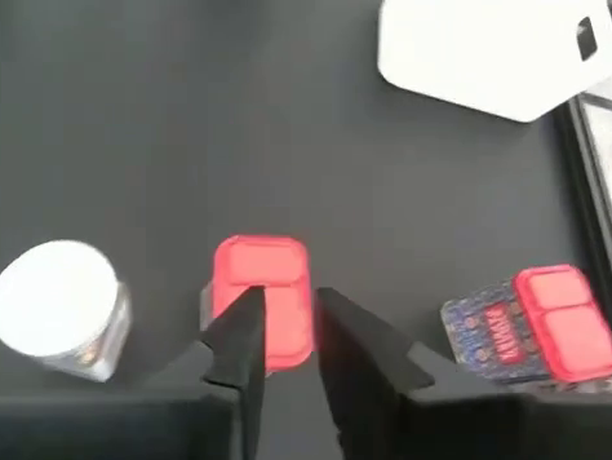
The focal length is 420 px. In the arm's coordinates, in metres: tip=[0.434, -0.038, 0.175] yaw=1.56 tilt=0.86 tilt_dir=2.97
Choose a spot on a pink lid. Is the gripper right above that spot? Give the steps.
Pink lid: at (572, 331)
Where the gripper would land: (216, 394)
Offset right in the picture ≈ 0.196 m
Offset up in the picture ≈ 0.028 m
Picture right, in the arm's axes = (cos(yaw), sin(yaw)) = (cos(1.56), sin(1.56)) = (0.011, 1.000)
Picture up, in the arm's axes = (-sin(yaw), cos(yaw)) = (-1.000, 0.011)
Move = offset right × picture right + offset up × picture up = 0.196 × (0.011, 1.000) + 0.028 × (-1.000, 0.011) = (-0.026, 0.196) m
New position = tip + move = (0.434, -0.038) + (-0.026, 0.196) = (0.408, 0.158) m
Distance to move = √((-0.026)² + 0.196²) = 0.198 m
Lined up (within 0.02 m)? 0.198 ≥ 0.02, so no
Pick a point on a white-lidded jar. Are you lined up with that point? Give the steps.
White-lidded jar: at (58, 303)
Where the gripper would land: (216, 394)
Offset right in the picture ≈ -0.076 m
Offset up in the picture ≈ 0.020 m
Picture right, in the arm's axes = (cos(yaw), sin(yaw)) = (cos(1.56), sin(1.56)) = (0.011, 1.000)
Picture up, in the arm's axes = (-sin(yaw), cos(yaw)) = (-1.000, 0.011)
Move = offset right × picture right + offset up × picture up = -0.076 × (0.011, 1.000) + 0.020 × (-1.000, 0.011) = (-0.021, -0.076) m
New position = tip + move = (0.434, -0.038) + (-0.021, -0.076) = (0.413, -0.114) m
Distance to move = √((-0.021)² + (-0.076)²) = 0.079 m
Lined up (within 0.02 m)? 0.079 ≥ 0.02, so no
